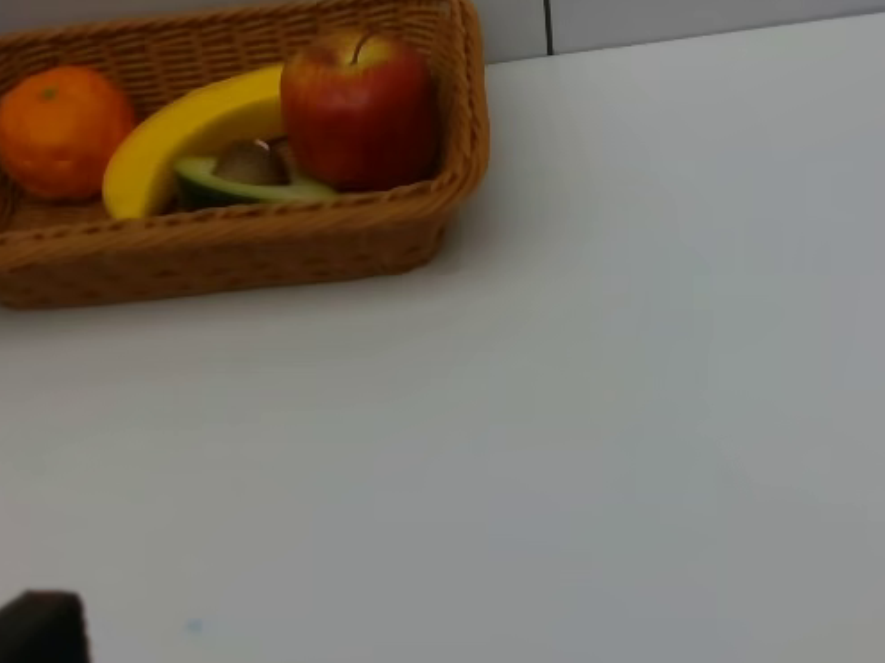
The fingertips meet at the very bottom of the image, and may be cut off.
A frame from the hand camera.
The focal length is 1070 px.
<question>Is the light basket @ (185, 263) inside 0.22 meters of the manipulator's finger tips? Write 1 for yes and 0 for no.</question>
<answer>0</answer>
